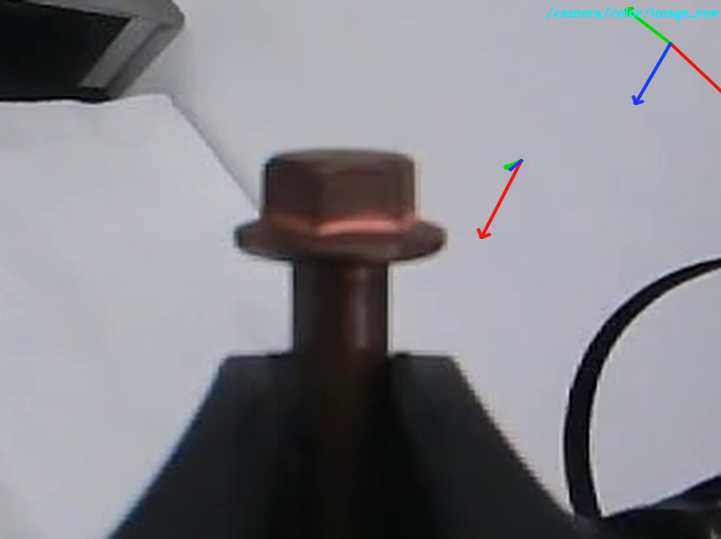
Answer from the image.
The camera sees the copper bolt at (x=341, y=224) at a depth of 4 inches.
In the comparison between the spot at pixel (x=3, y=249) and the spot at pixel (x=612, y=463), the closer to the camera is the spot at pixel (x=3, y=249).
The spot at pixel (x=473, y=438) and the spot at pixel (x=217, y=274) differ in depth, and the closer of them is the spot at pixel (x=473, y=438).
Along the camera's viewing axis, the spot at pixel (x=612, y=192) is 32 inches out.
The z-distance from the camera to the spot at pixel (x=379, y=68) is 34 inches.
